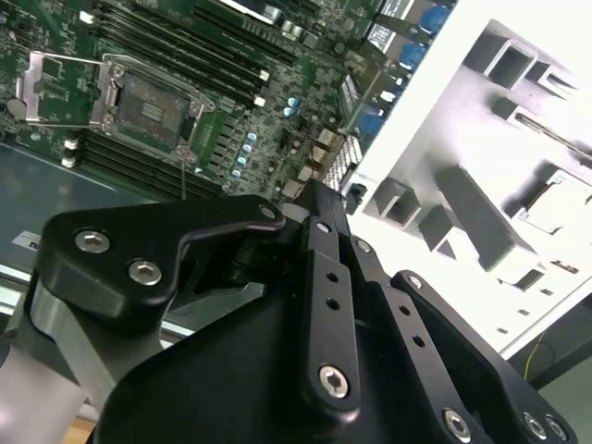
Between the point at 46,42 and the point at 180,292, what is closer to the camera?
the point at 180,292

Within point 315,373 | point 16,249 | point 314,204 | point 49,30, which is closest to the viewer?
point 315,373

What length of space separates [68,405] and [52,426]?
0.074ft

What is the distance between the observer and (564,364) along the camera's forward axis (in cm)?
181.7

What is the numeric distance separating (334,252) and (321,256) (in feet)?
0.04

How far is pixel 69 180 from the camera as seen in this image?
35.3cm

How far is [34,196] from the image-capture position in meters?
0.32

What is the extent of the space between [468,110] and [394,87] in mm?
166

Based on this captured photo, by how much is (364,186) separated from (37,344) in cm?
16.1

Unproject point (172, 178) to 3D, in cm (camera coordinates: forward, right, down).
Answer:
(37.0, -12.4, -4.2)

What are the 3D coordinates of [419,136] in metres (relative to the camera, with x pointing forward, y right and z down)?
(0.352, 0.120, -0.081)

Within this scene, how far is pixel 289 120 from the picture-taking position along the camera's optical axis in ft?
1.10

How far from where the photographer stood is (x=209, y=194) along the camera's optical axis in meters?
0.38

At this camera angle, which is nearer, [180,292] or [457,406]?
[457,406]

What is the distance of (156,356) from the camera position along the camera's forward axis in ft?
0.20

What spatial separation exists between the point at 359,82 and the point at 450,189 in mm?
172

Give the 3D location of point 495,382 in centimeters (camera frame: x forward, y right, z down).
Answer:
(8.6, 4.7, 3.8)

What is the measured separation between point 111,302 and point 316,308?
4.0 cm

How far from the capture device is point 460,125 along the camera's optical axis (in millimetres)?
344

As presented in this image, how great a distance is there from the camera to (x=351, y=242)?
0.12 meters

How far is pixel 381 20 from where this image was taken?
0.931 feet

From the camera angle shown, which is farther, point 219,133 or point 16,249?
point 219,133

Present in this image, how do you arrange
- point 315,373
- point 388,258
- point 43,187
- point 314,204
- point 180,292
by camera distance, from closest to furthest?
point 315,373, point 180,292, point 314,204, point 43,187, point 388,258
